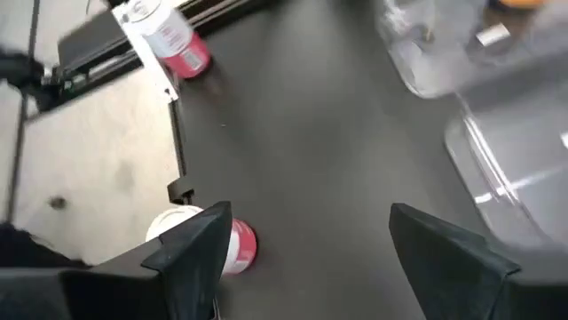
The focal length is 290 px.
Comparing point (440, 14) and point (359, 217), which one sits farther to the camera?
point (440, 14)

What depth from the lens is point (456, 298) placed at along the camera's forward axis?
0.071 meters

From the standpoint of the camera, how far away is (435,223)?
3.35 inches

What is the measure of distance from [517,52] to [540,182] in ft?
0.524

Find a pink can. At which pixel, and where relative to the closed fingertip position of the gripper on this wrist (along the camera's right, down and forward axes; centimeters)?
(242, 248), offset (-5.4, 7.1, 19.3)

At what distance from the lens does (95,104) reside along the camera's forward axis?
165.0cm

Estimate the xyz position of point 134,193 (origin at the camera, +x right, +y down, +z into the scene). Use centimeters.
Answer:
(-71.7, 14.5, 136.7)

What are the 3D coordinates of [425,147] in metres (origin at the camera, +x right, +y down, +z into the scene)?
(0.163, -0.018, 0.331)

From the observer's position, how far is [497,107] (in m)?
0.323

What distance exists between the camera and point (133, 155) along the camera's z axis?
1.444 metres

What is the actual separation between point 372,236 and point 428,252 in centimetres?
24.5

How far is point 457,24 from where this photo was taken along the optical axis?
36.9 cm

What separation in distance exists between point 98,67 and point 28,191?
1.521m

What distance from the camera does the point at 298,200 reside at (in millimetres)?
351

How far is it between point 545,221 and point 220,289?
34.9 centimetres

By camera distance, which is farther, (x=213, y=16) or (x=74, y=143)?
(x=74, y=143)

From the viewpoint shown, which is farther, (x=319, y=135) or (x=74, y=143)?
(x=74, y=143)

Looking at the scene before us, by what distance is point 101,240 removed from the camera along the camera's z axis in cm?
132.8
